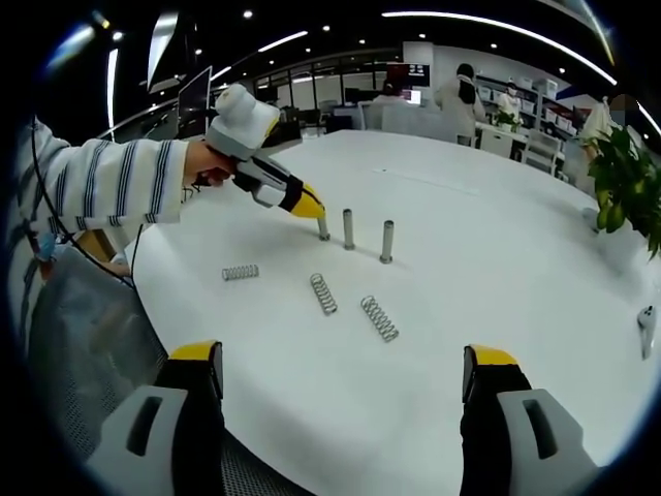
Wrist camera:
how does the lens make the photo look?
it has a strong fisheye look, with curved lines and dark corners.
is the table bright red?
no, the table is white.
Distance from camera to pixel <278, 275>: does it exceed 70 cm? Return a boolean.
false
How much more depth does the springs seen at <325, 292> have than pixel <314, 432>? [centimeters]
It's 11.2 cm deeper.
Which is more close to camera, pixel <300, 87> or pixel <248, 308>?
It's pixel <248, 308>.
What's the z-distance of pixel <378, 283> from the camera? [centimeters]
That's 25.5 cm.
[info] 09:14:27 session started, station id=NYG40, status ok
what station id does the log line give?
NYG40
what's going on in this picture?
someone in a striped sleeve holds a yellow-tipped gripper over one of three upright metal pins on a white table, with three loose springs lying nearby and an office in the background.
